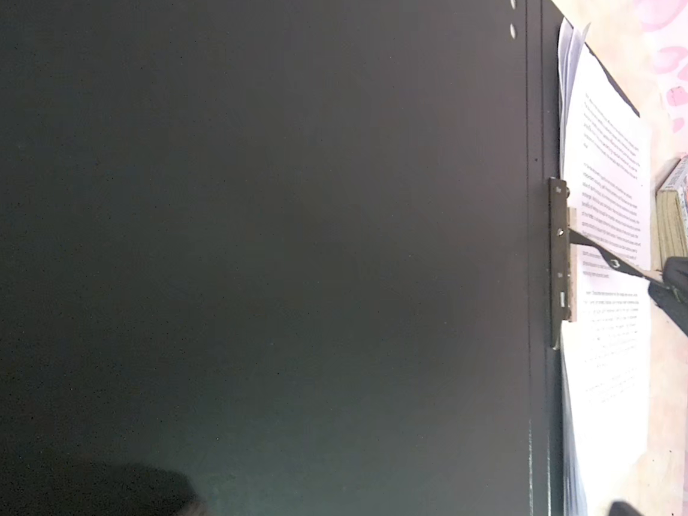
- I'd like to know which is nearer the camera: pixel (459, 19) or pixel (393, 416).
= pixel (393, 416)
- Pixel (554, 298) is how far from the camera, in cm? Leave out the unit.
= 23.0
- Tell me whether pixel (217, 16) is closer to the camera than pixel (459, 246). True or false?
= true
- From the camera, how far is pixel (175, 377), in cm? Leave out the unit.
= 9.9
- Where along the depth axis is pixel (436, 99), counting from the camera, in cm? Leave out the unit.
= 16.8
